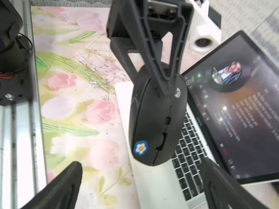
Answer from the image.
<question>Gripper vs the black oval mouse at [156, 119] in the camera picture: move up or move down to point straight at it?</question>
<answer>From the wrist cam's viewpoint, getting the tool on the black oval mouse at [156, 119] means going up.</answer>
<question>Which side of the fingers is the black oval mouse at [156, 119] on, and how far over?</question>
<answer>Measured sideways from the fingers, the position of the black oval mouse at [156, 119] is 1.4 cm right.</answer>
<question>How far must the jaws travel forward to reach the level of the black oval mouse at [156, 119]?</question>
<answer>For the fingertips to be even with the black oval mouse at [156, 119], the arm must advance 3.0 cm.</answer>
